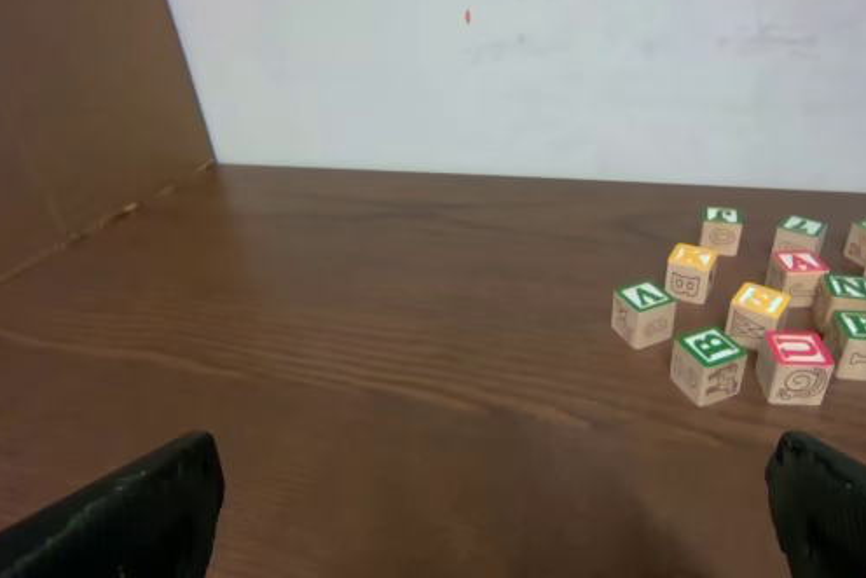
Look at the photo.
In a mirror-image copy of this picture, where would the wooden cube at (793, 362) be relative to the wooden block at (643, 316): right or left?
left
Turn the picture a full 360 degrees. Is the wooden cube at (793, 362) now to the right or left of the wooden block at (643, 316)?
right
